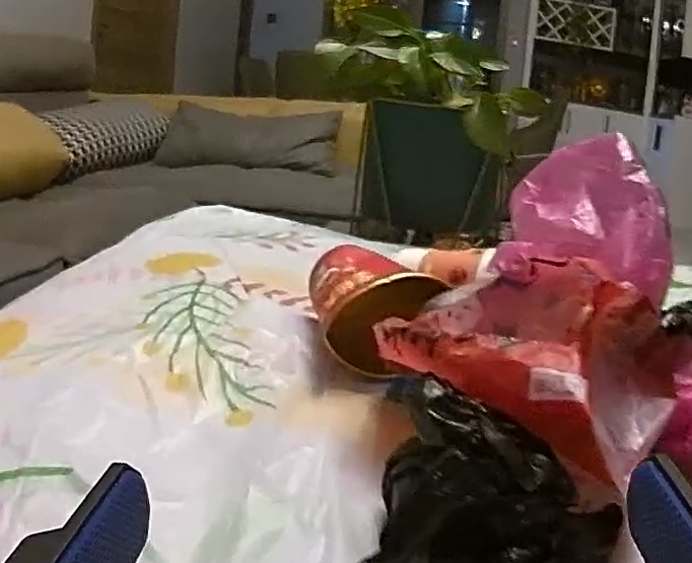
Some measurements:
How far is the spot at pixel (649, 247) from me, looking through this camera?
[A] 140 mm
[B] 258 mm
B
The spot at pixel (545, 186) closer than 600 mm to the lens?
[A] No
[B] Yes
B
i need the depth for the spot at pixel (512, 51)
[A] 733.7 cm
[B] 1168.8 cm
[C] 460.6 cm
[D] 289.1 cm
C
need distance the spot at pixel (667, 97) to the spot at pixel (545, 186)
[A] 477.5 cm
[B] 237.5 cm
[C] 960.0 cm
A
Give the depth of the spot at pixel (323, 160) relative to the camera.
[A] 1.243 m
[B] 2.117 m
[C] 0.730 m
B
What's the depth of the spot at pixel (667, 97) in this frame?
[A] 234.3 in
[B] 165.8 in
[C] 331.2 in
B
